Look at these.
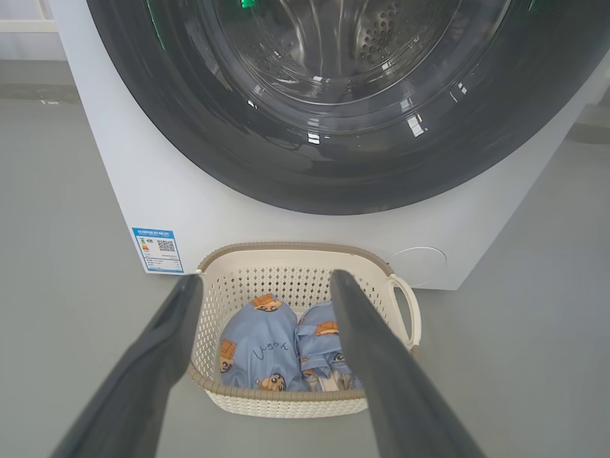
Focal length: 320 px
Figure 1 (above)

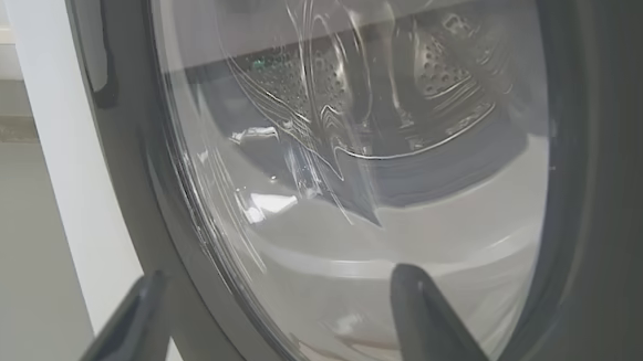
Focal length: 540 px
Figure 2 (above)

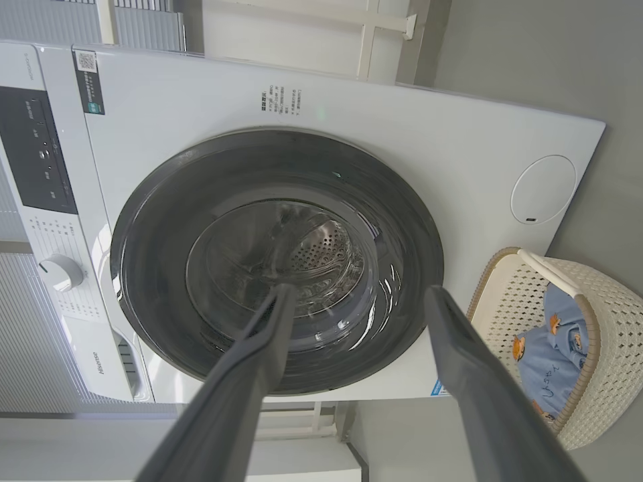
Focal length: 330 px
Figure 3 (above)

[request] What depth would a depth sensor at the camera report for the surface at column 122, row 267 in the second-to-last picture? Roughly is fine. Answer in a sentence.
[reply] The estimated depth of the surface at column 122, row 267 in the second-to-last picture from the camera is 53 centimeters.
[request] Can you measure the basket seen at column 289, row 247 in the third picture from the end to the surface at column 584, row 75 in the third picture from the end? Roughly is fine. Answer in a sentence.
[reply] The vector from the basket seen at column 289, row 247 in the third picture from the end to the surface at column 584, row 75 in the third picture from the end has a length of 39 centimeters.
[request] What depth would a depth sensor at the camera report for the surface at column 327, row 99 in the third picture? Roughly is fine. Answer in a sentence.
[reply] The distance from the camera to the surface at column 327, row 99 in the third picture is 40 centimeters.
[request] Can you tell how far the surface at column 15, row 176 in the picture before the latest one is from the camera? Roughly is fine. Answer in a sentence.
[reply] The distance between the lens and the surface at column 15, row 176 in the picture before the latest one is 111 centimeters.
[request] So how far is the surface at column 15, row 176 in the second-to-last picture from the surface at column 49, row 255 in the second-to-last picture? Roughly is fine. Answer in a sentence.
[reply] The real-world distance between the surface at column 15, row 176 in the second-to-last picture and the surface at column 49, row 255 in the second-to-last picture is approximately 31 centimeters.
